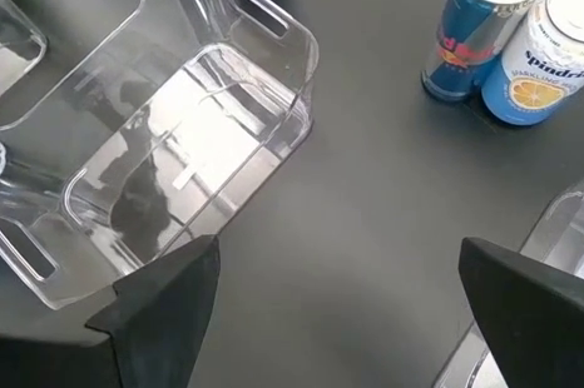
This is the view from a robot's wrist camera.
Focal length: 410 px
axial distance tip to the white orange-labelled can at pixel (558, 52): 0.181 metres
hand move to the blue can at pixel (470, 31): Right: 0.106 metres / up: 0.052 metres / forward: 0.204 metres
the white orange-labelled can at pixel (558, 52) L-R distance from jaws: Right: 0.156 metres
